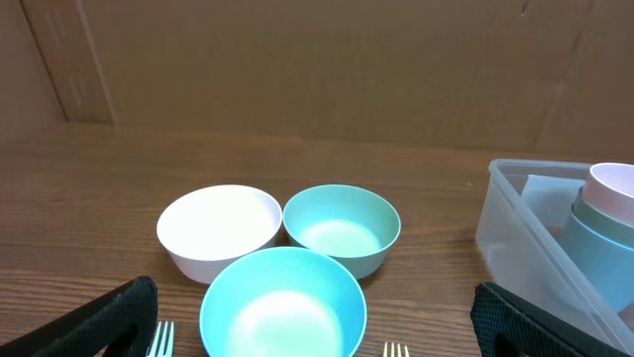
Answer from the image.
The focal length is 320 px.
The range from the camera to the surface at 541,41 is 51.2 cm.
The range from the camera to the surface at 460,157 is 57.6 cm.
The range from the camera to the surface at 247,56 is 55.4 cm.
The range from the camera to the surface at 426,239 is 37.7 cm.
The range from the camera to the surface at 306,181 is 48.1 cm.
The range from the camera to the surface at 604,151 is 59.7 cm.
